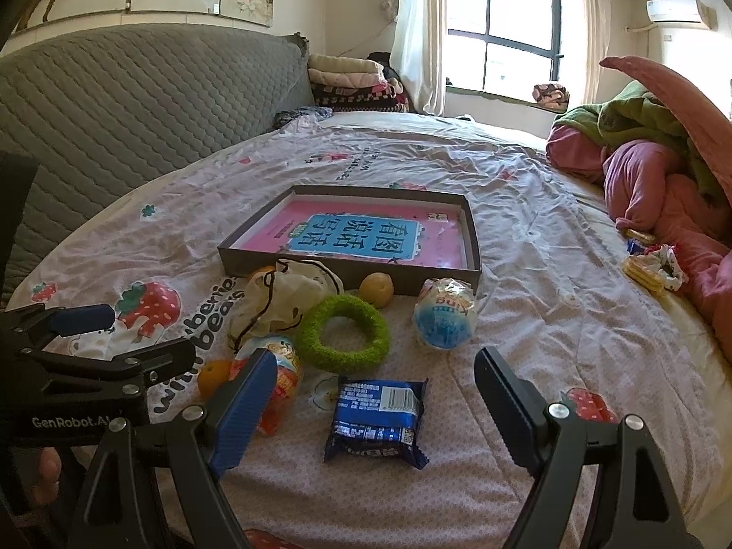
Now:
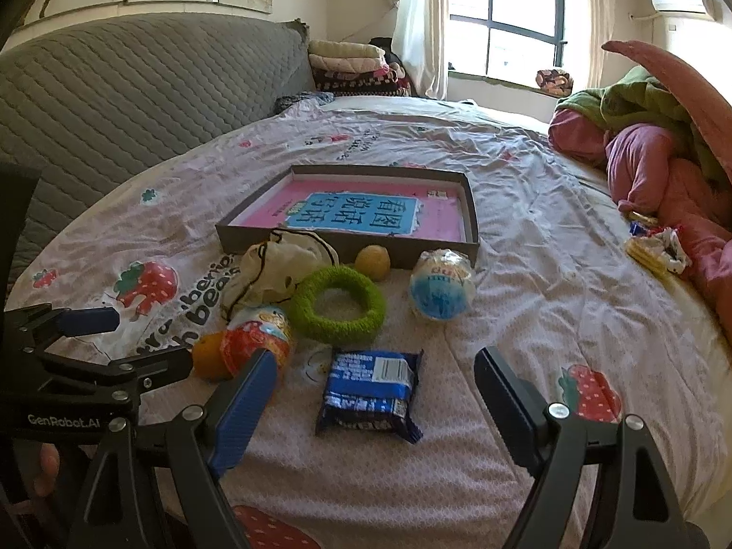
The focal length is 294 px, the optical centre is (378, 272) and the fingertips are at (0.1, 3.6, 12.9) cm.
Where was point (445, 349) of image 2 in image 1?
[449, 377]
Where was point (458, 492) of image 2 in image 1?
[463, 514]
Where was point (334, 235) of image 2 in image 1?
[337, 260]
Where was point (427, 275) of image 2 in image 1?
[432, 306]
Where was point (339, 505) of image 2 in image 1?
[349, 528]
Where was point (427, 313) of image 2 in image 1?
[432, 343]
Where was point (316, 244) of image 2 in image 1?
[322, 272]
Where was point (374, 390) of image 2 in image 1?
[382, 419]
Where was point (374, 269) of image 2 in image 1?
[377, 297]
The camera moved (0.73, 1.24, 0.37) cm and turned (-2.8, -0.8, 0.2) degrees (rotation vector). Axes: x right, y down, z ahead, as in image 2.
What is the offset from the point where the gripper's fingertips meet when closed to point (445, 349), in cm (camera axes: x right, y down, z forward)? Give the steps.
Same point in image 1: (449, 377)
Lens distortion: too large to triangulate
Depth ≈ 21.8 cm
Right of the camera ≈ 5.2 cm
Down from the camera ≈ 5.9 cm
From the fingertips = (right, down, depth) − fingertips = (5.2, 5.9, 21.8) − (0.1, 3.6, 12.9) = (5.1, 2.3, 8.9) cm
Would closing now pinch that exact spot? no
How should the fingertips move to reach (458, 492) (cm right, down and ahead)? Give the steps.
Same point in image 1: (463, 514)
Lens distortion: too large to triangulate
Depth ≈ 13.1 cm
Right of the camera ≈ 4.7 cm
Down from the camera ≈ 12.8 cm
From the fingertips = (right, down, depth) − fingertips = (4.7, 12.8, 13.1) − (0.1, 3.6, 12.9) = (4.6, 9.2, 0.2) cm
Would closing now pinch that exact spot? no
